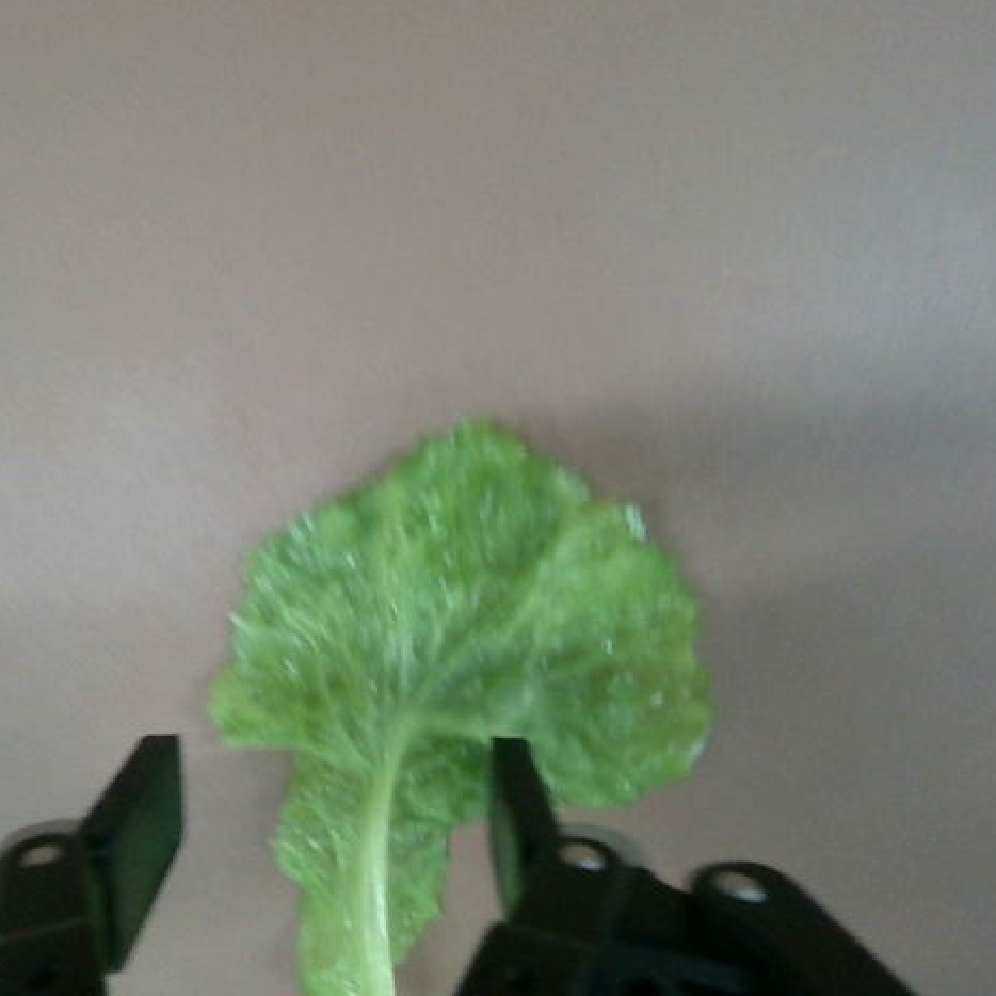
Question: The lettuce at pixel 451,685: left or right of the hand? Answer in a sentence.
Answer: Compared with the jaws, the lettuce at pixel 451,685 is off to the right.

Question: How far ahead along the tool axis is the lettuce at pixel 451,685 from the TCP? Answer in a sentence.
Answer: The approach-axis offset between the TCP and the lettuce at pixel 451,685 is 0.057 meters.

